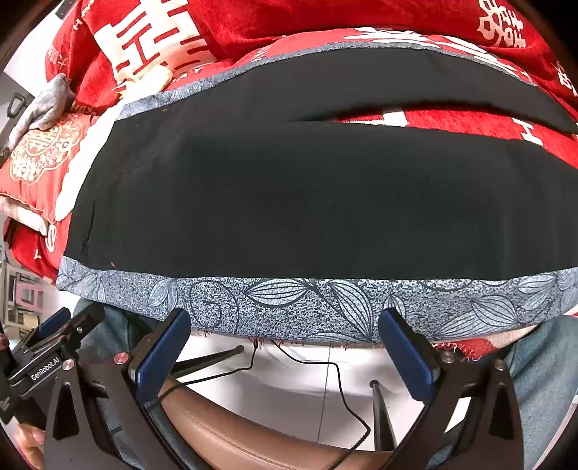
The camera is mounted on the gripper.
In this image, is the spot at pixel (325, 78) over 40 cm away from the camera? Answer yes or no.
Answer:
No
